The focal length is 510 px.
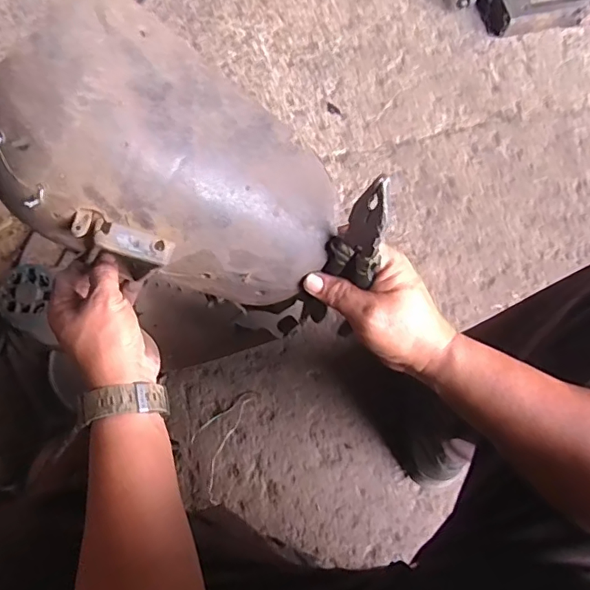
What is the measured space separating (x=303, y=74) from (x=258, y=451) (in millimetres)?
757

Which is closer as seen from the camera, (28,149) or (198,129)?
(28,149)

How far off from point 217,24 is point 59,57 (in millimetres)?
894

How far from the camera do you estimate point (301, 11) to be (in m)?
1.129

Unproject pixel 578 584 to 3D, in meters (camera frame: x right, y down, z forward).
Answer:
(0.225, 0.233, 0.416)

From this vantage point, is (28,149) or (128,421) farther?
(128,421)

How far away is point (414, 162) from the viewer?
1.035m

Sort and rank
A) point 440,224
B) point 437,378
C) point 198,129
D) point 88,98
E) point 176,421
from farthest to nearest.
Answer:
1. point 440,224
2. point 176,421
3. point 437,378
4. point 198,129
5. point 88,98

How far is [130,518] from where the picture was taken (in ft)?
1.160

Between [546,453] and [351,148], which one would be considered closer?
[546,453]

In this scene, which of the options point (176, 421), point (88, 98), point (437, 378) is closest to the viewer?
point (88, 98)

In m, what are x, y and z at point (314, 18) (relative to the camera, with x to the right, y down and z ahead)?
(0.037, -0.584, 1.128)

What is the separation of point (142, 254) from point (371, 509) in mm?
633

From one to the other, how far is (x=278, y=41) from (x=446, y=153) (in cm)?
42.2

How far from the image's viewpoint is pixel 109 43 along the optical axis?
1.117ft

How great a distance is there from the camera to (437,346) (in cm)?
41.6

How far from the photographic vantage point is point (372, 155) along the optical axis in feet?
3.370

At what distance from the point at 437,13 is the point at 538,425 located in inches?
40.70

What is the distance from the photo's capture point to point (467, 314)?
0.944 meters

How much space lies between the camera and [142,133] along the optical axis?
1.133ft

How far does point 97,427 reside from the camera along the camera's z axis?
15.14 inches

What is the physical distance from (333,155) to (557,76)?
50.1 centimetres

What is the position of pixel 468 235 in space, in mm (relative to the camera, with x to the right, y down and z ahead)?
(319, -107, 992)
